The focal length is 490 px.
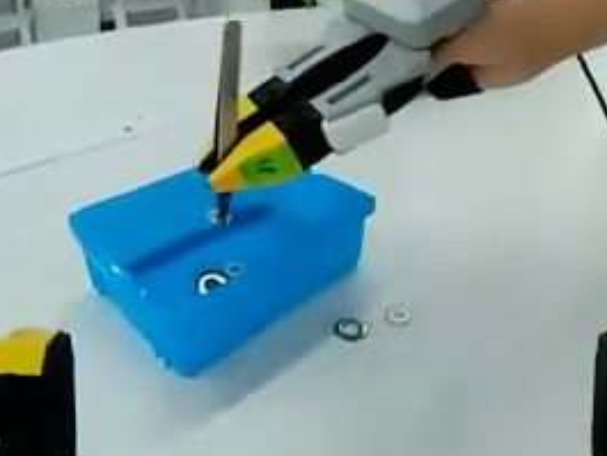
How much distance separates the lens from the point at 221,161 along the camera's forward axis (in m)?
0.254

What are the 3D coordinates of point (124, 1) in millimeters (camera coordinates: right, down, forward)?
(-1069, -1268, 2458)

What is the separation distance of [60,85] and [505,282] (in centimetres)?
65.0

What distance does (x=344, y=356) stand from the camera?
27.0 cm

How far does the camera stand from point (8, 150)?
45.8 centimetres

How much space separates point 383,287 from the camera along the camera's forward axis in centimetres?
32.2

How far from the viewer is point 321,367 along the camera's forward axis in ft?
0.860

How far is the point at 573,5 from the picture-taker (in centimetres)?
22.0

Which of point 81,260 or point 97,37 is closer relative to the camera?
point 81,260

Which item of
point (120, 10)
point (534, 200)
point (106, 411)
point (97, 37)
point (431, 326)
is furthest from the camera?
point (120, 10)

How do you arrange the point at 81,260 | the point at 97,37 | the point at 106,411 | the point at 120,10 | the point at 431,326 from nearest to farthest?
1. the point at 106,411
2. the point at 431,326
3. the point at 81,260
4. the point at 97,37
5. the point at 120,10

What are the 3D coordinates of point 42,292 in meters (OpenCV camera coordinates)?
(-0.173, 0.051, 0.291)

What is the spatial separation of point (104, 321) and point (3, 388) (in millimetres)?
212

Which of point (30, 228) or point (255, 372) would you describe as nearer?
point (255, 372)

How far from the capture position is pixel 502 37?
9.44 inches

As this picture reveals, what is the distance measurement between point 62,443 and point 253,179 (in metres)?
0.185

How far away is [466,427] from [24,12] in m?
2.512

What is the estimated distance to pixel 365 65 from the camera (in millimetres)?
271

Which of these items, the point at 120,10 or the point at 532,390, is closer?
the point at 532,390

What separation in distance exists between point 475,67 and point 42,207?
0.357 meters

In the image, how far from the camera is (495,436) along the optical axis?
0.713ft

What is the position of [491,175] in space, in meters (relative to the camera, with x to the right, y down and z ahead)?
(0.190, -0.049, 0.465)

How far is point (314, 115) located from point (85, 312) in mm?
187
